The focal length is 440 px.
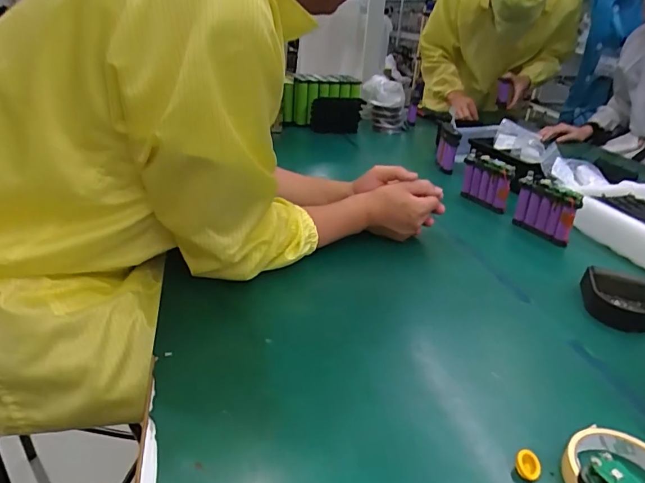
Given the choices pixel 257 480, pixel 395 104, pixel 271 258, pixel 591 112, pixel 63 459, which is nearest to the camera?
pixel 257 480

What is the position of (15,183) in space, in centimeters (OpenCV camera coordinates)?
(-31.0, -5.9, 44.8)

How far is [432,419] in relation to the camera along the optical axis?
405mm

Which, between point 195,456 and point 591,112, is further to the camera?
point 591,112

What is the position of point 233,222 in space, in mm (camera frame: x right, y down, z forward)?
(-104, -22, 519)

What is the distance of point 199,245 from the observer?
1.679 feet

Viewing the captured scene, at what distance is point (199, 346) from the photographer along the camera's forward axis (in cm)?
47.3

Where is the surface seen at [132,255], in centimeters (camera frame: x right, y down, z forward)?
(-24.0, 1.8, 56.2)

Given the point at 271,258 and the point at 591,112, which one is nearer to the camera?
the point at 271,258

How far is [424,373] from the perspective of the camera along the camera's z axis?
45.5 cm

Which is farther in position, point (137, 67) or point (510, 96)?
point (510, 96)

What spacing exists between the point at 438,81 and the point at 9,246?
1.603m

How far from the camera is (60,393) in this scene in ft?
1.589

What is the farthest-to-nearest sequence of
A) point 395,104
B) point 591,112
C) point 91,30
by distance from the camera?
point 591,112
point 395,104
point 91,30

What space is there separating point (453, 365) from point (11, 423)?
0.493m

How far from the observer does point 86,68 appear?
0.411 meters

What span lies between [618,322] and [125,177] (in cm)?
60.6

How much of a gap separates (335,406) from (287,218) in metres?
0.270

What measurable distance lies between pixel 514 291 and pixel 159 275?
1.615 ft

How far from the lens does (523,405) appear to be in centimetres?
42.8

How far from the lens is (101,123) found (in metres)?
0.433

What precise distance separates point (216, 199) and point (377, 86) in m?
1.038

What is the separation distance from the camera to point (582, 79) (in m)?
1.688
